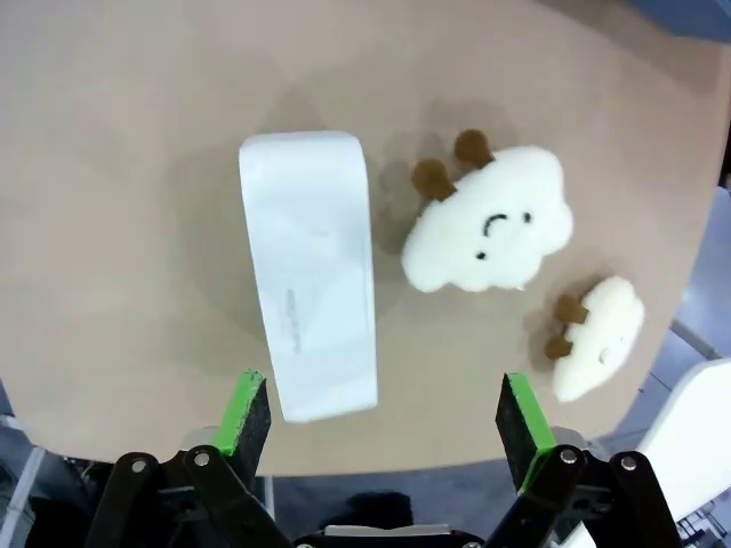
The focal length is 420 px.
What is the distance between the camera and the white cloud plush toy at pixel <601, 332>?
Around 27.2 cm.

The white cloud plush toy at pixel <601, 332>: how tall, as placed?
Around 3.7 cm.

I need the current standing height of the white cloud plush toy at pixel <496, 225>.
Around 4.4 cm.

